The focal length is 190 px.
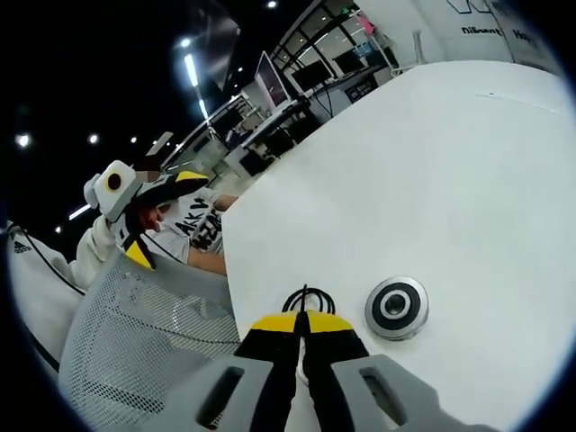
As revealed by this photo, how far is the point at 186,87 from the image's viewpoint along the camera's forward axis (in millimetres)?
2777

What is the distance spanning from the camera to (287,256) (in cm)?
22.2

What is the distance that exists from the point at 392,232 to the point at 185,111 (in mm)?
5240

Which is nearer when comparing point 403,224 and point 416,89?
point 403,224

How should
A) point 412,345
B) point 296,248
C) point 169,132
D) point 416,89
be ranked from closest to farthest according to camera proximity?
point 412,345 < point 296,248 < point 416,89 < point 169,132

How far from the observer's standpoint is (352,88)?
1.647 metres

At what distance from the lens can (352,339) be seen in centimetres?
7.0

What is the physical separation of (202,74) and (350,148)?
4.037 meters

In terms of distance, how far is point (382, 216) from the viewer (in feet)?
0.570

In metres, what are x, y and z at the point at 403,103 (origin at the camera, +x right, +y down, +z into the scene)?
(0.253, -0.281, 0.335)

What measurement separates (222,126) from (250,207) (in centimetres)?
354.4

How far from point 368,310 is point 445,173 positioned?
161 millimetres

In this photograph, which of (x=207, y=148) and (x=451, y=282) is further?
(x=207, y=148)

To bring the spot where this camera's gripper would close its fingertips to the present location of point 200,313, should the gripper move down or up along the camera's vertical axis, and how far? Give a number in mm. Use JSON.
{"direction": "down", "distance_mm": 73}

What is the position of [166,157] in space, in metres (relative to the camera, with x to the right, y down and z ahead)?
(-3.746, -1.856, 4.322)

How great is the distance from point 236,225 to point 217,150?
4.938 m

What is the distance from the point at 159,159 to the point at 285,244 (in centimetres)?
593.1

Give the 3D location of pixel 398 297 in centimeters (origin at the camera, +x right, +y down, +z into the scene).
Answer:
(6.1, 4.5, 9.6)

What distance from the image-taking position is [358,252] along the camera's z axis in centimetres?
16.4

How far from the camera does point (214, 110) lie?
13.936 feet

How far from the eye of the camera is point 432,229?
12.8 centimetres

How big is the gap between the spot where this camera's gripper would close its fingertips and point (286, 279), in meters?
0.071

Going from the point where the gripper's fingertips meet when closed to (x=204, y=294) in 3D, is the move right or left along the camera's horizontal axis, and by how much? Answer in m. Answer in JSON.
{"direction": "left", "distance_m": 0.141}

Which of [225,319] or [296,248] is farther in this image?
[225,319]

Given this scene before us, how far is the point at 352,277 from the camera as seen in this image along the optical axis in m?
0.150

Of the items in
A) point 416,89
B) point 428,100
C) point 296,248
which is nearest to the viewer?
point 296,248

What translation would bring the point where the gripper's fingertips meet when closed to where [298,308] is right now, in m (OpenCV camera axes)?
(-0.002, 0.016, 0.035)
